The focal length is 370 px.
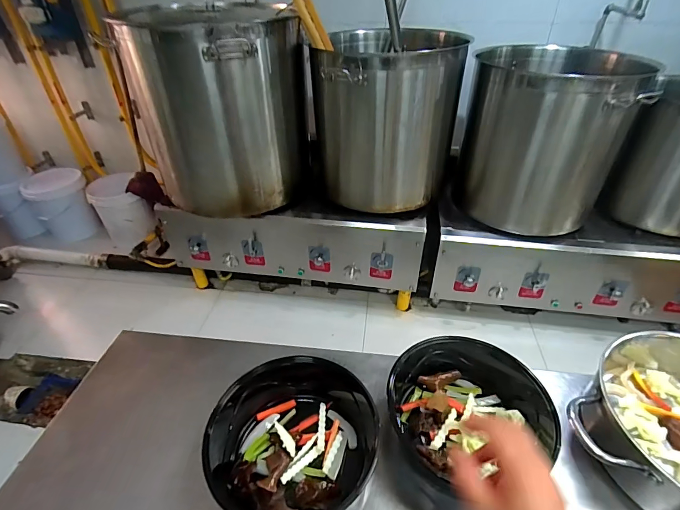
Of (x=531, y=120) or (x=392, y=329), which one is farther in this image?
(x=392, y=329)

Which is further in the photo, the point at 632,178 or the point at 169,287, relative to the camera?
the point at 169,287

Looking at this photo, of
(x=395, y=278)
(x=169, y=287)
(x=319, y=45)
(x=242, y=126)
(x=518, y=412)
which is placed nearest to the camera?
(x=518, y=412)

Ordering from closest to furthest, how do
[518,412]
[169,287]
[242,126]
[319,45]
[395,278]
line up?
[518,412]
[319,45]
[242,126]
[395,278]
[169,287]

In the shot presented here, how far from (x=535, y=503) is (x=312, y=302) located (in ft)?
5.921

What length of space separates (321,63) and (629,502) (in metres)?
1.466

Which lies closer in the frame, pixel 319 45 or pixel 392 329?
pixel 319 45

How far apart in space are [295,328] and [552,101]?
4.951 feet

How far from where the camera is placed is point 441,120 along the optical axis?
1526 millimetres

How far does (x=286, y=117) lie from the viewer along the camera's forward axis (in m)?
1.589

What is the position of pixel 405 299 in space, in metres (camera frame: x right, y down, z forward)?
(0.348, 0.233, 1.965)

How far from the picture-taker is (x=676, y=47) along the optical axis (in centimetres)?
190.9

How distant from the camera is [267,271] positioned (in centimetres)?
194.5

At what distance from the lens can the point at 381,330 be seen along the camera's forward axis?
1.925m

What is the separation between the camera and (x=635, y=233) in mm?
1618

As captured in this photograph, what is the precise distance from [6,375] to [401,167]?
7.207 ft

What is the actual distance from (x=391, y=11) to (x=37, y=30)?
2.164 meters

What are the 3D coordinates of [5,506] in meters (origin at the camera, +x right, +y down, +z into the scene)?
(-0.484, 0.364, 0.536)

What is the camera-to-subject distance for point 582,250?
164.1 cm

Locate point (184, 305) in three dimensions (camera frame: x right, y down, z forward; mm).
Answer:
(-952, 309, 2264)

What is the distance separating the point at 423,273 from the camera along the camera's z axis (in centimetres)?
205.0

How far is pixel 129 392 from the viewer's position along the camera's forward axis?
0.686 meters

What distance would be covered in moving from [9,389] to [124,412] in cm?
174.0
